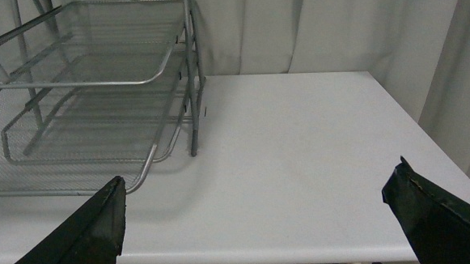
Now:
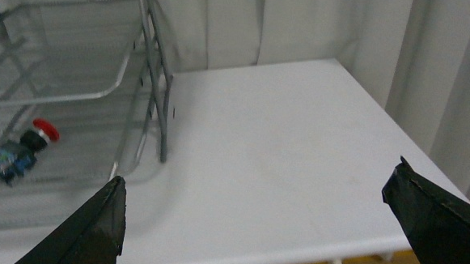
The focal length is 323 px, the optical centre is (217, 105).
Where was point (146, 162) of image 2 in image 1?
[177, 154]
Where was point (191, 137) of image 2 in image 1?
[221, 135]
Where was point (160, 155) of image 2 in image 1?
[191, 149]
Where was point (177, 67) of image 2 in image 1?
[210, 70]
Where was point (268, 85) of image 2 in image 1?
[299, 92]
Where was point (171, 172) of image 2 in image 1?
[201, 165]
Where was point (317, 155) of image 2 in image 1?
[346, 161]
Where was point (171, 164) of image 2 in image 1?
[201, 158]
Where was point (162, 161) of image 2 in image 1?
[192, 155]
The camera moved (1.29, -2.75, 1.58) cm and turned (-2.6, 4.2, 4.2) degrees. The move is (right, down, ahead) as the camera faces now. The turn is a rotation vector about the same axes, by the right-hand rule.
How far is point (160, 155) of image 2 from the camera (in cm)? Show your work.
Same point in image 1: (191, 149)
Lens distortion: small
Corrected for the turn = (191, 149) rotated by (2.6, -4.2, -4.2) degrees = (170, 137)
Parallax in y = 137 - 155 = -18 px
Pixels from centre = 137 - 105 = 32 px
Depth = (focal length * move down - pixels from centre * move ahead) / parallax = (323 * (-2.75) - 32 * 1.58) / (-18) = (-888.25 - 50.56) / (-18) = -938.81 / (-18) = 52.2 cm
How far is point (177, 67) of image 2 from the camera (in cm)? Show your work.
Same point in image 1: (210, 70)
Lens distortion: small
Corrected for the turn = (210, 70) rotated by (2.6, -4.2, -4.2) degrees = (183, 56)
Parallax in y = 56 - 67 = -11 px
Pixels from centre = 56 - 105 = -49 px
Depth = (focal length * move down - pixels from centre * move ahead) / parallax = (323 * (-2.75) - (-49) * 1.58) / (-11) = (-888.25 - (-77.42)) / (-11) = -810.83 / (-11) = 73.7 cm
